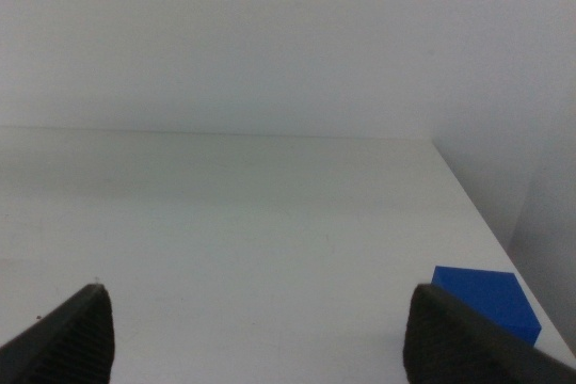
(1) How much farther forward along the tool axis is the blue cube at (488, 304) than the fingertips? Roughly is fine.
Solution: 14 centimeters
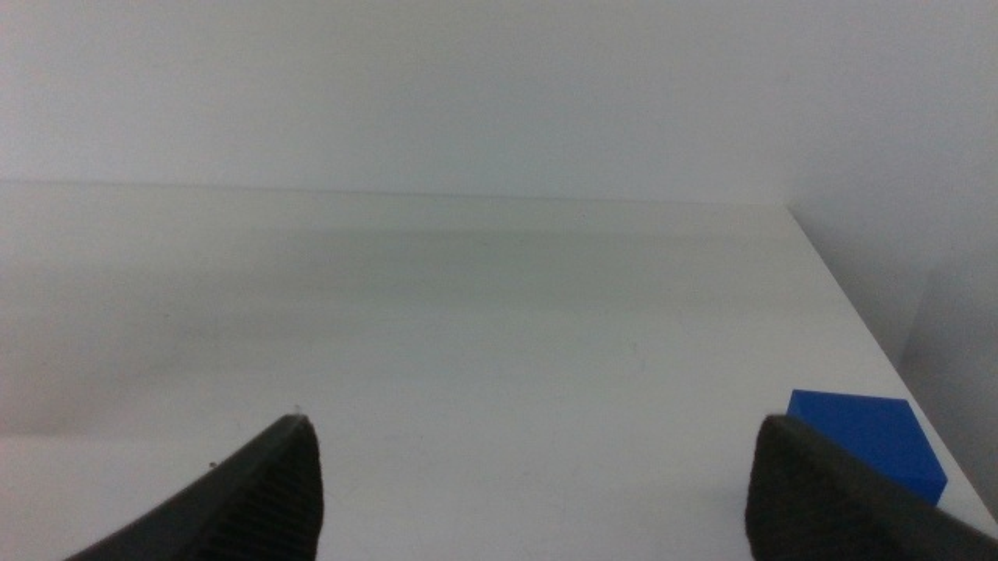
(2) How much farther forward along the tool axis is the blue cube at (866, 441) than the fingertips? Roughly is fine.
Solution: 14 centimeters
